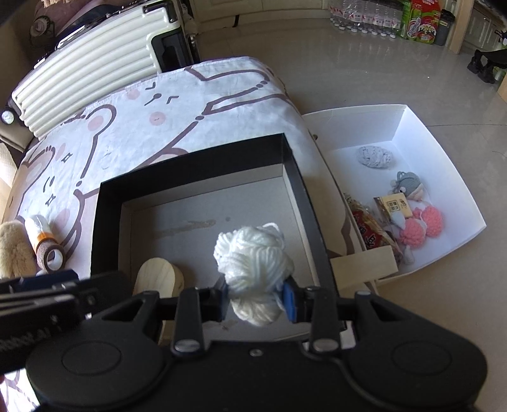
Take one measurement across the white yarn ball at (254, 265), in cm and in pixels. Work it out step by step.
Real span ~ 5.8 cm
Endpoints: (241, 227), (274, 320)
Span in pixels = sqrt((274 - 241)**2 + (320 - 227)**2) = 99 px
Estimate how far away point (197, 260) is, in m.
0.235
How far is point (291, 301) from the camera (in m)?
0.104
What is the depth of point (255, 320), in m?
0.123
